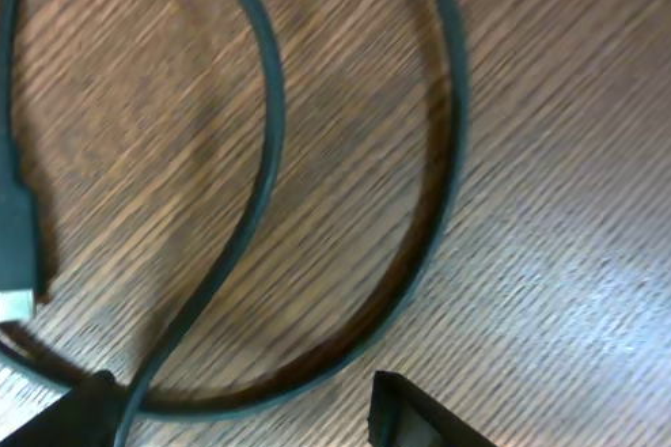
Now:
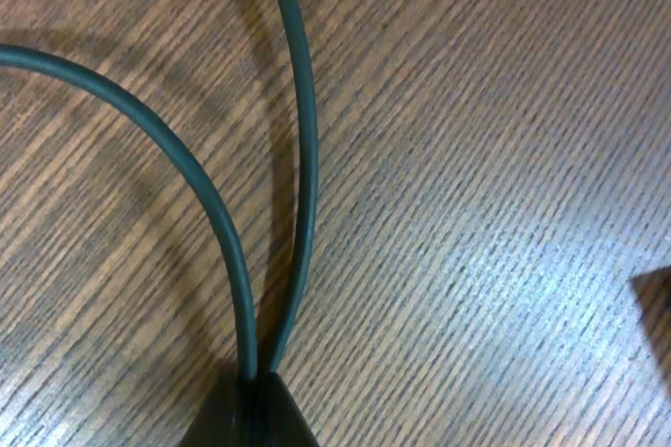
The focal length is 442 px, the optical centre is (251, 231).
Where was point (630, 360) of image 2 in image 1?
out of view
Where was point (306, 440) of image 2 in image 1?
on the gripper
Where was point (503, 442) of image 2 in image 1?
out of view
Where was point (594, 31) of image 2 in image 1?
out of view
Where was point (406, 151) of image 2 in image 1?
[470, 253]
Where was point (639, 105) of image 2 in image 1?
out of view
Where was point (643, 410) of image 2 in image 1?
out of view
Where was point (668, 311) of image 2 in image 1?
out of view
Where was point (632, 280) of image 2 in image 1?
out of view
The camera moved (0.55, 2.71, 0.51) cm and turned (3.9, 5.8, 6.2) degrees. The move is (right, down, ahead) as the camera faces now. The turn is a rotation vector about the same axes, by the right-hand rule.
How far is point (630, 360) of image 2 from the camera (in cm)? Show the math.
Match in image 1: out of view, so can't triangulate
Depth by eye ~ 11.4 cm
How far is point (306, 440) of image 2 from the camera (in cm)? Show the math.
Match in image 1: it moves with the camera, so can't triangulate
Depth by eye ~ 6.3 cm
